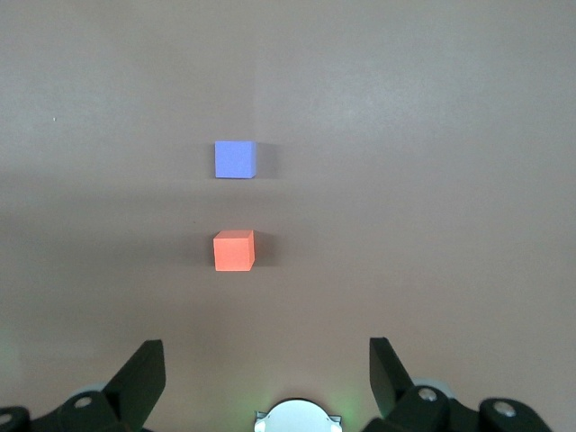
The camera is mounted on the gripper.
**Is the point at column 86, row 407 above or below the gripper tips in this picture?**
The point at column 86, row 407 appears below the gripper tips in the picture.

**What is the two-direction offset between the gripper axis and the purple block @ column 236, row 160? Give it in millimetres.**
Shift 74 mm to the left and 105 mm up.

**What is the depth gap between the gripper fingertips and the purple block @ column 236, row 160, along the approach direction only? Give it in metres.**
It's 0.428 m.

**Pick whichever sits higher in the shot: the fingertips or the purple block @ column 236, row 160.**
The purple block @ column 236, row 160 is higher in the shot.

